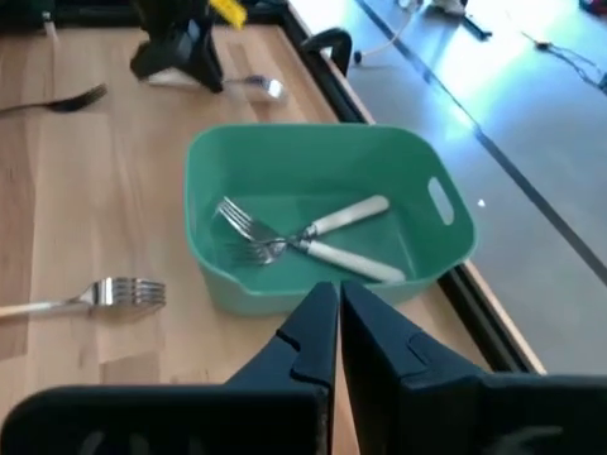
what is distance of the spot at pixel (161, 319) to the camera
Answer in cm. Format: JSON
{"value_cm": 30.3}
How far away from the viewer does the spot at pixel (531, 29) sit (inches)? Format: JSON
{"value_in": 121.7}
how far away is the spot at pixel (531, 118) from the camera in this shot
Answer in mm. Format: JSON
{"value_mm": 2288}
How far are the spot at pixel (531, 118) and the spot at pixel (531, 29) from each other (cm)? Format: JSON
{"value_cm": 127.4}
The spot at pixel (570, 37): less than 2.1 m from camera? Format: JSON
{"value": false}
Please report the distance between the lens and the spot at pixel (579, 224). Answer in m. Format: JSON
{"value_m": 1.786}
